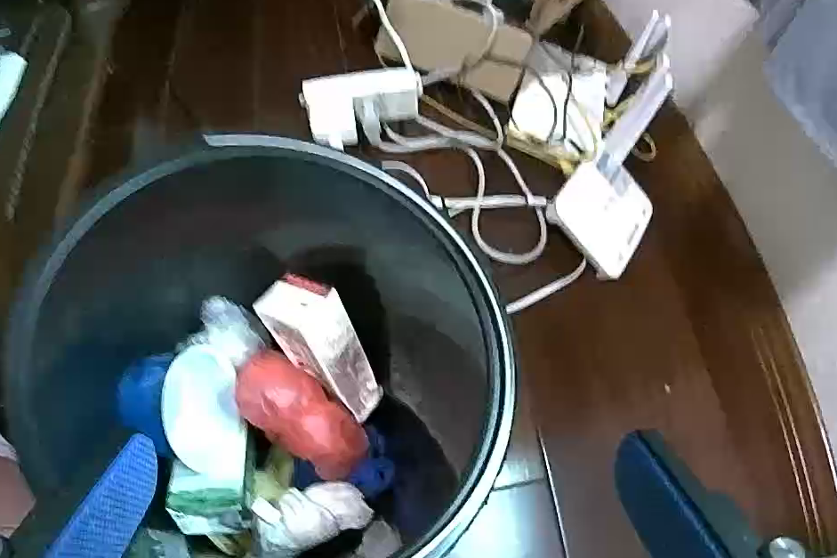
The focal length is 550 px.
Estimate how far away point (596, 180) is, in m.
0.595
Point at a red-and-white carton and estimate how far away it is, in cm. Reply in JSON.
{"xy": [322, 343], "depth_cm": 35.3}
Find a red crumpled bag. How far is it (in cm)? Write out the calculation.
Location: (301, 414)
Opposite edges: (243, 366), (357, 465)
Apparent span = √((357 - 243)² + (465 - 366)²) = 151 px
True span ≈ 10.4 cm
Depth = focal length · true span / apparent span = 550 · 10.4 / 151 = 37.9 cm
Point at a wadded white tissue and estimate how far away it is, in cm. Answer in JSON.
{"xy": [322, 512], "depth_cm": 33.0}
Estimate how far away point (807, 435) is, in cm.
47.3
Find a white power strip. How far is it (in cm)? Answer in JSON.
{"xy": [362, 100], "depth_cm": 59.1}
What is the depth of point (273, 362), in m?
0.373
